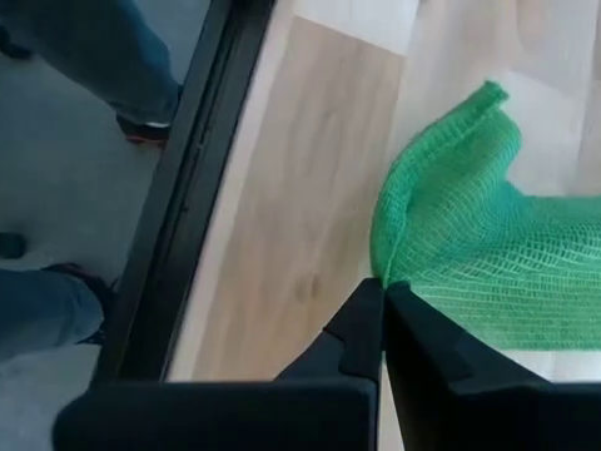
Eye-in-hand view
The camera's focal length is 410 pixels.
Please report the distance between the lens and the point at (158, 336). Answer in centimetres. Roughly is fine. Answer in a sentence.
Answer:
From the lens, the point at (158, 336) is about 13 centimetres away.
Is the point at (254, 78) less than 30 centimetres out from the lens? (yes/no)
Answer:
yes
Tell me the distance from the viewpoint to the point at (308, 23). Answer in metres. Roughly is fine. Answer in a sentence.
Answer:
The point at (308, 23) sits 0.15 metres from the camera.
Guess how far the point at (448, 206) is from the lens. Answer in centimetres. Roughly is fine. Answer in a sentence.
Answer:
The point at (448, 206) has a depth from the camera of 14 centimetres.
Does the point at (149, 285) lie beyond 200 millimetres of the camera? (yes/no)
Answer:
no
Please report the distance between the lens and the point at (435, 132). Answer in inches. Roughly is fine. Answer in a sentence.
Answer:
The point at (435, 132) sits 6 inches from the camera.
